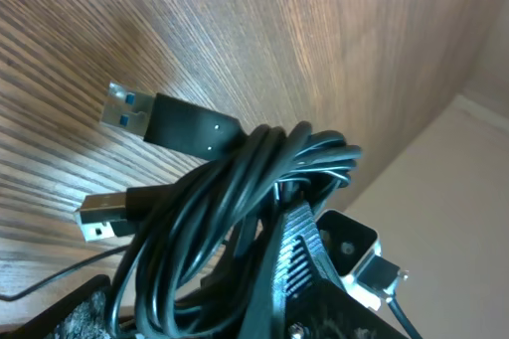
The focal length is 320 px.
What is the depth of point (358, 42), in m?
0.330
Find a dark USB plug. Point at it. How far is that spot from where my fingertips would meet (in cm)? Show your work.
Where the fingertips would meet: at (213, 293), depth ≈ 9.5 cm
Dark USB plug: at (179, 125), depth ≈ 10.4 cm
Ahead = object depth − fingertip depth = 10.4 − 9.5 = 0.9 cm
Right of the fingertips ≈ -1.1 cm
Down from the fingertips ≈ -5.1 cm
Straight-line distance = √(ahead² + right² + down²) = √(0.9² + (-1.1)² + (-5.1)²) = 5.3 cm
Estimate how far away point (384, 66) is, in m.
0.407
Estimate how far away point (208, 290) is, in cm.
13.9
